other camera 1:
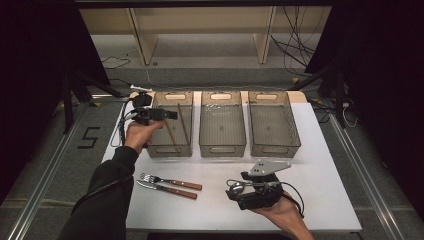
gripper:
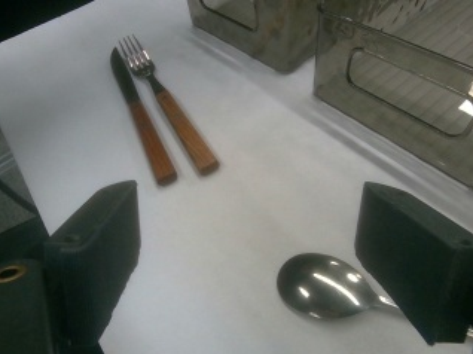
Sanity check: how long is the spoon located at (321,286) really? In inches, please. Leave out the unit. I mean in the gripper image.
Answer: 2.1
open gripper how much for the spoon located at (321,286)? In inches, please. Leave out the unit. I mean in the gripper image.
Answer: 1.4
